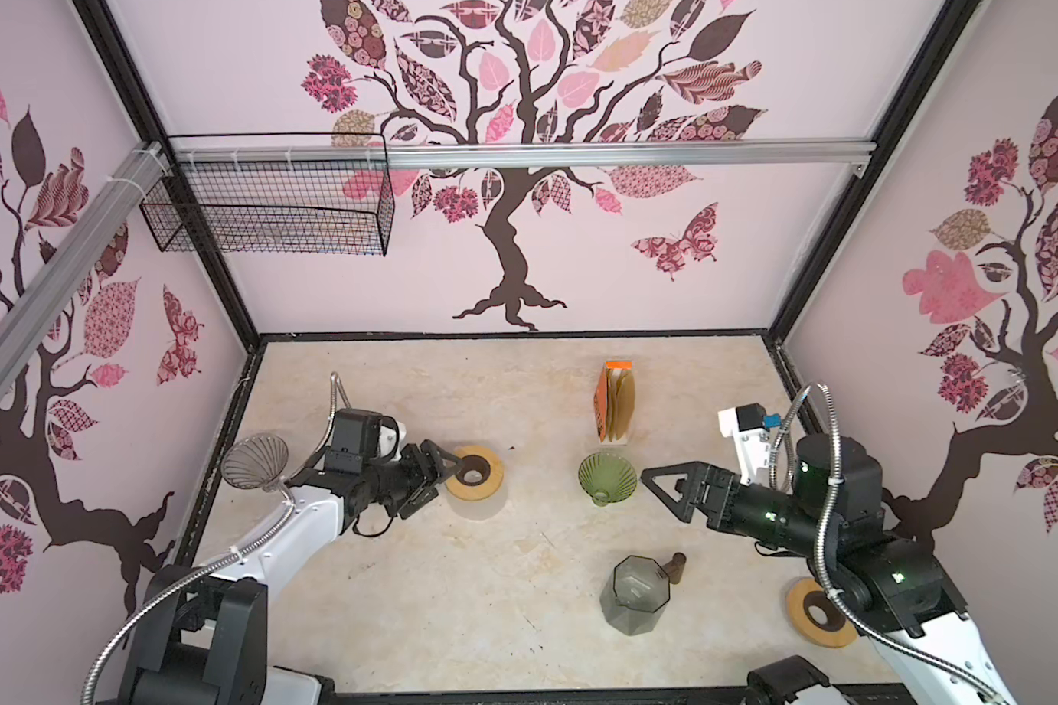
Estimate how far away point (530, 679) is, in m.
0.799
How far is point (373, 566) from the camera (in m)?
0.903
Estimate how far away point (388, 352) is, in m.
1.210
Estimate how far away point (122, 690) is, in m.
0.428
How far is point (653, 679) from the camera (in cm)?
80.1
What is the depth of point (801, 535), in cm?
55.0
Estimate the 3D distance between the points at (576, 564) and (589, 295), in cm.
58.7
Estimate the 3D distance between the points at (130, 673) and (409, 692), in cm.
45.3
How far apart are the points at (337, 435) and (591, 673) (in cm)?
50.1
